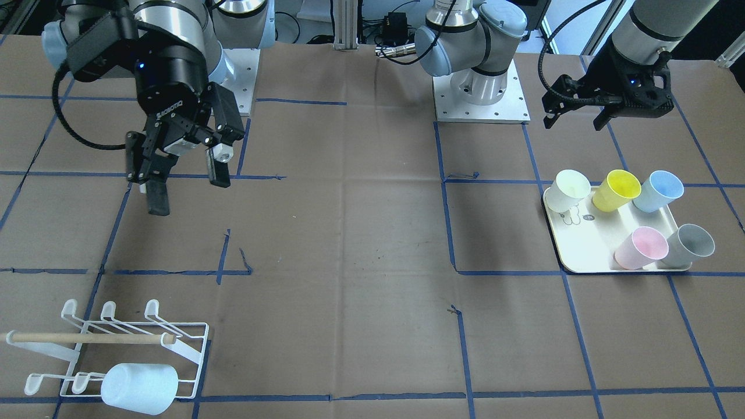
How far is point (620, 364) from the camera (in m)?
0.792
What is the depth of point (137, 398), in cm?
59.2
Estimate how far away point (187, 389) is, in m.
0.723
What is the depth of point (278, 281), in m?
0.839
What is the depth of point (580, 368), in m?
0.777
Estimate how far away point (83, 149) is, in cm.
97.8
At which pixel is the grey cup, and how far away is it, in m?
(689, 242), 0.880 m
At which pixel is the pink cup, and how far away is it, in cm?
(646, 245), 87.3 cm
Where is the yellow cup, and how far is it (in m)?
(618, 188), 0.937 m
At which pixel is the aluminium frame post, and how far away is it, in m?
(345, 11), 1.090 m
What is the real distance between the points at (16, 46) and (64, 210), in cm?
62.3
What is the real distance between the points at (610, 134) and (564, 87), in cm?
60.6
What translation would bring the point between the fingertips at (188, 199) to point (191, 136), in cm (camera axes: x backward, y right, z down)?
-0.2, 0.2, -6.6
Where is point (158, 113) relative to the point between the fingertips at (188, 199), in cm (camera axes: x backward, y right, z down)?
-2.3, -4.4, -9.5
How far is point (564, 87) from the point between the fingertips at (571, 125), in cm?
12.1
